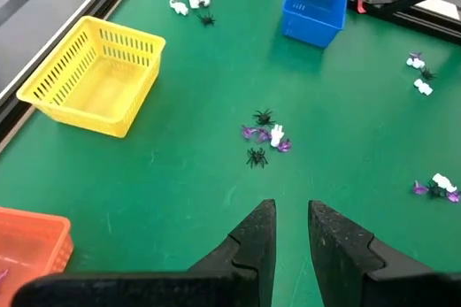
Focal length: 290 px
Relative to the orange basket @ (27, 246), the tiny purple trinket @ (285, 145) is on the right in the image.
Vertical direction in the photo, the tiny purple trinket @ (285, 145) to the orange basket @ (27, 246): down.
